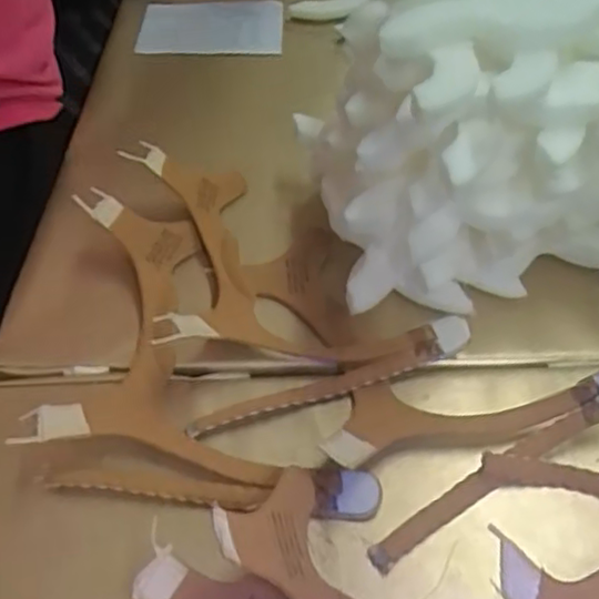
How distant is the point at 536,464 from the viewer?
42.6 cm

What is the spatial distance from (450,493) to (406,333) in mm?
108

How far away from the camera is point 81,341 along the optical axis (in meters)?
0.511

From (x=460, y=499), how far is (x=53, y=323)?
0.966 ft

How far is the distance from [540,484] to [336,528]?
0.121 m

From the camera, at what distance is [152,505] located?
1.408 feet

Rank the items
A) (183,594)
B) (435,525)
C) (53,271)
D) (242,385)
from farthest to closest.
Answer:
(53,271) > (242,385) > (435,525) > (183,594)

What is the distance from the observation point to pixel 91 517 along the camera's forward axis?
1.405 feet

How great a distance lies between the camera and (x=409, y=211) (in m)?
0.448

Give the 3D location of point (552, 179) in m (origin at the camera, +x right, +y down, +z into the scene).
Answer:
(0.157, -0.074, 0.440)

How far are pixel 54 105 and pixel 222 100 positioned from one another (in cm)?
17.9

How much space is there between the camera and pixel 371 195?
46.7 centimetres

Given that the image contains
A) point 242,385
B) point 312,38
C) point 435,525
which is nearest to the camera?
point 435,525

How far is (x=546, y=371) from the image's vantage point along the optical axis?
0.486 metres

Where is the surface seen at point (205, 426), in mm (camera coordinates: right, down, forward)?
(-56, 76, 453)

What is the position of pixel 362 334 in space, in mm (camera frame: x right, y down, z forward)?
(42, 23, 493)

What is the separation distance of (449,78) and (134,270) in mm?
267

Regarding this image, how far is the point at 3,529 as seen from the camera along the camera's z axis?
0.423m

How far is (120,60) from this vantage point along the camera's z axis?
74.9 cm

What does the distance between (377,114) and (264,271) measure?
0.144m

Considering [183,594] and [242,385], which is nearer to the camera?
[183,594]

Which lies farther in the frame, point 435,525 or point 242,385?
point 242,385

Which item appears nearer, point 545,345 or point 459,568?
point 459,568
